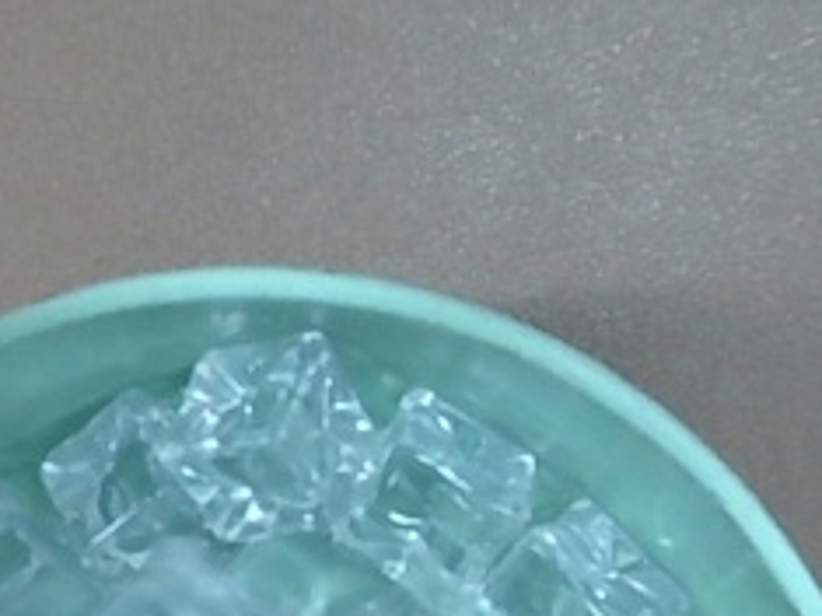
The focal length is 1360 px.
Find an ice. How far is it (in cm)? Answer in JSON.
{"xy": [271, 435], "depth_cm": 16.4}
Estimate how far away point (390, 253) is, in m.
0.189
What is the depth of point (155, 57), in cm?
18.7
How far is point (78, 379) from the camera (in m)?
0.159
